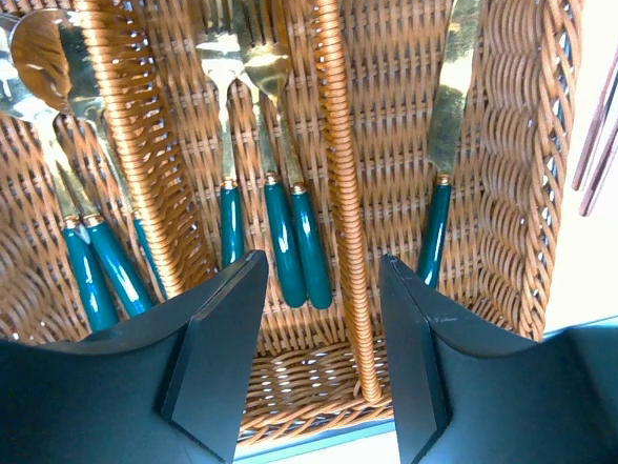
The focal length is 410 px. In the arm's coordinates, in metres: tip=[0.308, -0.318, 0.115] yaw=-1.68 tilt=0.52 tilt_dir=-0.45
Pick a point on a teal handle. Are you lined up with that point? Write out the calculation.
Teal handle: at (288, 264)
Going straight down, the gripper lands at: (297, 187)
Gap right in the picture: about -0.007 m
Gap up in the picture: about -0.046 m
Picture right, in the arm's axes = (cos(yaw), sin(yaw)) = (cos(-1.68), sin(-1.68)) = (-0.109, -0.994)
Picture up, in the arm's axes = (-sin(yaw), cos(yaw)) = (0.994, -0.109)
Move = gap right * picture right + gap up * picture up = -0.007 * (-0.109, -0.994) + (-0.046) * (0.994, -0.109) = (-0.045, 0.012) m
Target = tip + move = (0.308, -0.318) + (-0.045, 0.012) = (0.263, -0.306) m
Length of the move = sqrt((-0.045)^2 + 0.012^2) = 0.047 m
Lined up (within 0.02 m)? 0.047 >= 0.02, so no
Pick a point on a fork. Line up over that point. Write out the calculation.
Fork: at (265, 45)
Going straight down, the gripper lands at: (297, 187)
Gap right in the picture: about -0.013 m
Gap up in the picture: about 0.072 m
Picture right, in the arm's axes = (cos(yaw), sin(yaw)) = (cos(-1.68), sin(-1.68)) = (-0.109, -0.994)
Picture up, in the arm's axes = (-sin(yaw), cos(yaw)) = (0.994, -0.109)
Move = gap right * picture right + gap up * picture up = -0.013 * (-0.109, -0.994) + 0.072 * (0.994, -0.109) = (0.073, 0.005) m
Target = tip + move = (0.308, -0.318) + (0.073, 0.005) = (0.381, -0.313) m
Length of the move = sqrt(0.073^2 + 0.005^2) = 0.073 m
Already lined up (within 0.02 m)? 0.073 >= 0.02, so no
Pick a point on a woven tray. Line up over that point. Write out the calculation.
Woven tray: at (307, 387)
Going straight down, the gripper lands at: (297, 187)
Gap right in the picture: about 0.001 m
Gap up in the picture: about -0.125 m
Picture right, in the arm's axes = (cos(yaw), sin(yaw)) = (cos(-1.68), sin(-1.68)) = (-0.109, -0.994)
Picture up, in the arm's axes = (-sin(yaw), cos(yaw)) = (0.994, -0.109)
Move = gap right * picture right + gap up * picture up = 0.001 * (-0.109, -0.994) + (-0.125) * (0.994, -0.109) = (-0.124, 0.013) m
Target = tip + move = (0.308, -0.318) + (-0.124, 0.013) = (0.184, -0.305) m
Length of the move = sqrt((-0.124)^2 + 0.013^2) = 0.125 m
Already lined up (within 0.02 m)? 0.125 >= 0.02, so no
